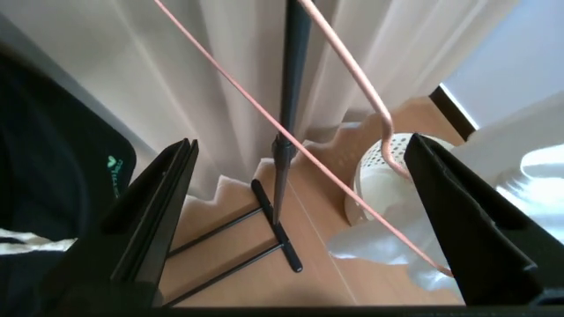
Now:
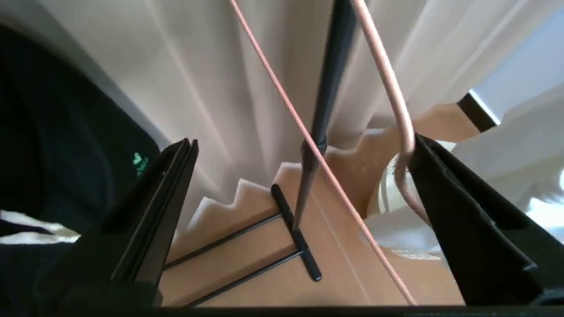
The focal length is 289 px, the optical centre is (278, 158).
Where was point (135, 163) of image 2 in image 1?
[109, 166]
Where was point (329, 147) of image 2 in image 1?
[306, 141]
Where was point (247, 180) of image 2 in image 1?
[227, 176]
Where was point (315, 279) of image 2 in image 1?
[296, 270]
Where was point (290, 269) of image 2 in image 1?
[271, 262]
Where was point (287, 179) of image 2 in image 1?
[267, 174]
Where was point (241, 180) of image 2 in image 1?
[221, 177]
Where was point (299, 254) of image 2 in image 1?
[280, 247]
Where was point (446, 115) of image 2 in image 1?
[419, 108]
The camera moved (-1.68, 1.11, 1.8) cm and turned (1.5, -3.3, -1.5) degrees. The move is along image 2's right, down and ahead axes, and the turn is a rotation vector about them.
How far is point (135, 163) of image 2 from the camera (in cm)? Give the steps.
Same point in image 1: (109, 166)
Lens distortion: small
With the camera's turn undone = (109, 166) rotated by (-1.5, 3.3, 1.5) degrees = (130, 169)
Parallax in y = 169 − 163 = 6 px, too small to triangulate
Estimated depth ≈ 52.5 cm
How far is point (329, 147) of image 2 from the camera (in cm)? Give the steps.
Same point in image 1: (306, 141)
Lens distortion: small
With the camera's turn undone = (306, 141) rotated by (-1.5, 3.3, 1.5) degrees = (323, 149)
Parallax in x = 323 − 329 = -6 px, too small to triangulate
Estimated depth ≈ 128.5 cm
